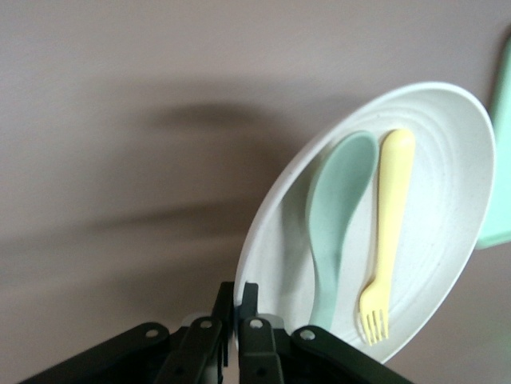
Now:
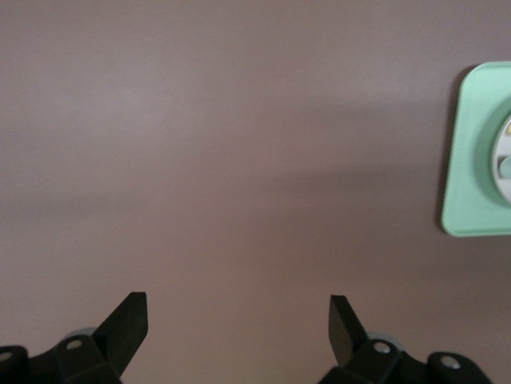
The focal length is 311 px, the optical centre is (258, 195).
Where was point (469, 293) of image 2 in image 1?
[480, 308]
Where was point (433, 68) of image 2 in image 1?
[482, 17]
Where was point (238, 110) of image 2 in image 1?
[201, 64]
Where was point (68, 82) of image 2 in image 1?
out of view
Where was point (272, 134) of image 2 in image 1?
[264, 114]
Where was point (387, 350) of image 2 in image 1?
on the gripper
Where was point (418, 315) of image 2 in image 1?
[432, 348]
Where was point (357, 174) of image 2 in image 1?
hidden
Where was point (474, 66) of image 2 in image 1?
out of view
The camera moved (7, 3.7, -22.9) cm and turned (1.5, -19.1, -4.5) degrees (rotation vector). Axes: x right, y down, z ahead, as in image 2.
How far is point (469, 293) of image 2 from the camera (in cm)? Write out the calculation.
Same point in image 1: (480, 308)
Lens distortion: small
Without the rotation = (480, 308) rotated by (-1.5, 19.1, 4.5) degrees = (685, 394)
Parallax in x = 685 - 469 = 216 px
Pixels from centre = 685 - 258 = 427 px
Depth = (focal length · move right - pixels from centre · move ahead) / parallax = (311 · 7 - 427 · (-22.9)) / 216 = (2177 - (-9778.3)) / 216 = 11955.3 / 216 = 55.3 cm
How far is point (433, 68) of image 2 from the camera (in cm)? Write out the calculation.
Same point in image 1: (482, 17)
Lens distortion: small
Without the rotation = (482, 17) rotated by (-1.5, 19.1, 4.5) degrees = (715, -13)
Parallax in x = 715 - 433 = 282 px
Pixels from centre = 715 - 258 = 457 px
Depth = (focal length · move right - pixels from centre · move ahead) / parallax = (311 · 7 - 457 · (-22.9)) / 282 = (2177 - (-10465.3)) / 282 = 12642.3 / 282 = 44.8 cm
